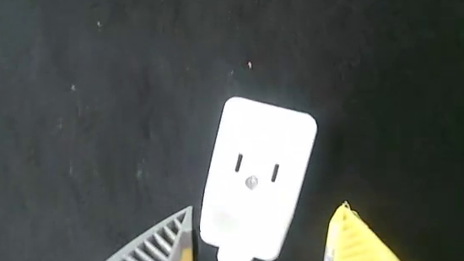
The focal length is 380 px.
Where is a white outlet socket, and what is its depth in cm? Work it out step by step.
Location: (258, 178)
Edge pixels: (206, 177), (297, 199)
Span in the image = sqrt((297 - 206)**2 + (199 - 177)**2) = 94 px
Actual span ~ 3.1 cm
Depth = focal length * actual span / span in the image = 380 * 3.1 / 94 = 12.5 cm
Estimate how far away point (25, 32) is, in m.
0.159
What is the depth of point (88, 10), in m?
0.154
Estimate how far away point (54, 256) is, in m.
0.161
